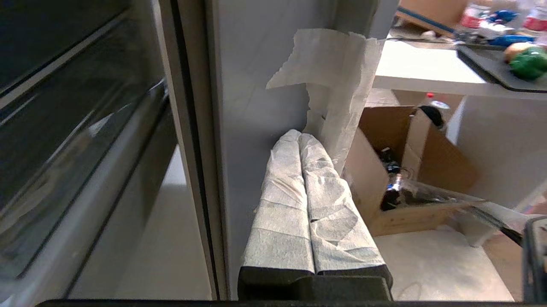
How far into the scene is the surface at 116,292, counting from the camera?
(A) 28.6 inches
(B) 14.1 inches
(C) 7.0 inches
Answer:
(B) 14.1 inches
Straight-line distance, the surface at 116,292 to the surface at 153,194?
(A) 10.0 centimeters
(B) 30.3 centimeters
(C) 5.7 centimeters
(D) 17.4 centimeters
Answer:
(D) 17.4 centimeters
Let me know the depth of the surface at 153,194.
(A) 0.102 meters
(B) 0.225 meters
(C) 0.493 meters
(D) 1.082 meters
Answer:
(C) 0.493 meters
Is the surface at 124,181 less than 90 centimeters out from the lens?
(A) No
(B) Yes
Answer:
(B) Yes
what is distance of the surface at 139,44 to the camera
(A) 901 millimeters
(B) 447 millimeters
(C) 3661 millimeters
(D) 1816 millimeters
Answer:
(B) 447 millimeters
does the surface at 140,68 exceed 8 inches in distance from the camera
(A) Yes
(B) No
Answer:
(A) Yes
